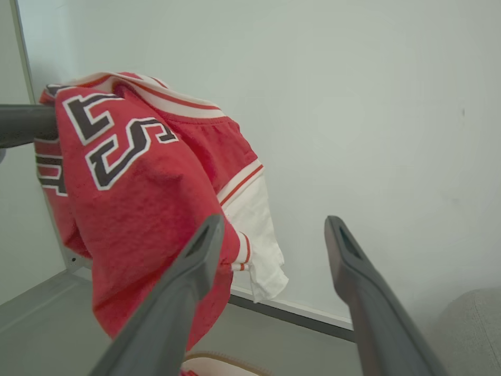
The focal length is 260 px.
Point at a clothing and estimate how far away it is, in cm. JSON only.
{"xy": [148, 166], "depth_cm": 15.4}
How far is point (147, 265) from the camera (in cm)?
16.5
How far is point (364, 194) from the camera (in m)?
0.551
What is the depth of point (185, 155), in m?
0.173
